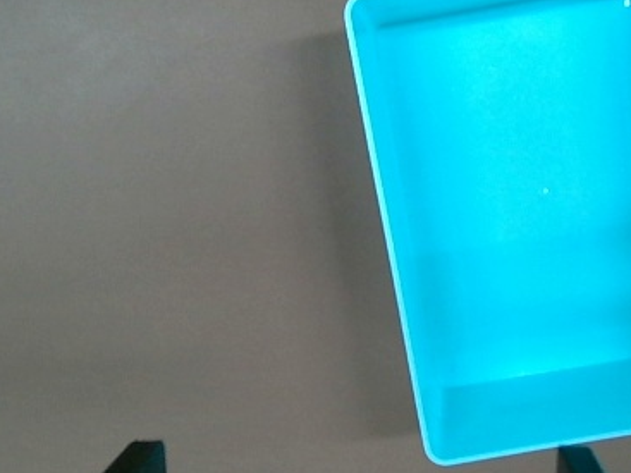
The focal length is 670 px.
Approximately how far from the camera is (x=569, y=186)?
0.490 meters

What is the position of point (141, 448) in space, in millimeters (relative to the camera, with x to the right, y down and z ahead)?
(-37, 45, 151)

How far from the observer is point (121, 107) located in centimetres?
53.2

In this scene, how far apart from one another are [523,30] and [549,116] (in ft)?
0.219

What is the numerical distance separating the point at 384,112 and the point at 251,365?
0.759ft

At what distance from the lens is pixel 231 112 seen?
1.704ft

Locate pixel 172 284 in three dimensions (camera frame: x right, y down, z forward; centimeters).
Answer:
(-11.1, 3.8, 55.3)

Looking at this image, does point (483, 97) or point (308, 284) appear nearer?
point (483, 97)

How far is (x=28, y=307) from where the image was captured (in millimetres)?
575

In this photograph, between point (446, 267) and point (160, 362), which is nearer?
point (446, 267)

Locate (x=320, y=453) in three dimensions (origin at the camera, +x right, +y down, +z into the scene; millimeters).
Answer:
(6, 179, 560)

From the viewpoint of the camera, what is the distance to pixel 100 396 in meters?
0.581

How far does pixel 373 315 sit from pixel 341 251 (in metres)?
0.057

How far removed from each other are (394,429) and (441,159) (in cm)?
22.4

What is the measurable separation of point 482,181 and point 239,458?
0.998 ft

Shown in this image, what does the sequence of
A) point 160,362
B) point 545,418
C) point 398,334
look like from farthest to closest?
point 160,362 → point 398,334 → point 545,418

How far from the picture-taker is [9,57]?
53.8 centimetres

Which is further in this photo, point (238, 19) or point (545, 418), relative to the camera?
point (238, 19)

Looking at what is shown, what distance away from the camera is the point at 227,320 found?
0.552 metres

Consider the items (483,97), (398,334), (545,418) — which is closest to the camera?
(545,418)

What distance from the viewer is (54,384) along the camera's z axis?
0.585 m

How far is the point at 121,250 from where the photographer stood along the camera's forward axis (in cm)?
55.4

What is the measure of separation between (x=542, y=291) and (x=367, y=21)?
247 mm
